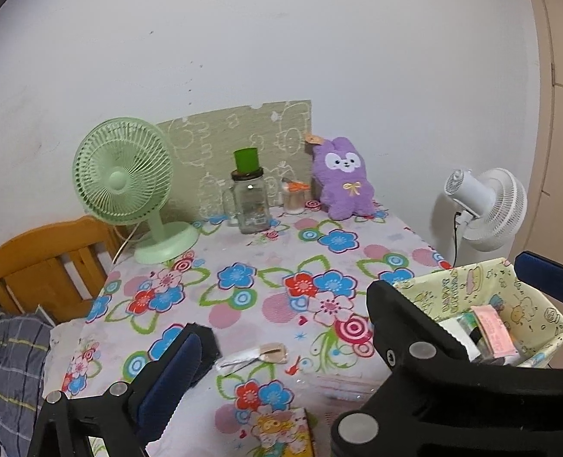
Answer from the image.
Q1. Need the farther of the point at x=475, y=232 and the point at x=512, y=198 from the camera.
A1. The point at x=475, y=232

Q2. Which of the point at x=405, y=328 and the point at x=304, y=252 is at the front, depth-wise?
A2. The point at x=405, y=328

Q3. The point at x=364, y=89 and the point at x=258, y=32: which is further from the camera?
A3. The point at x=364, y=89

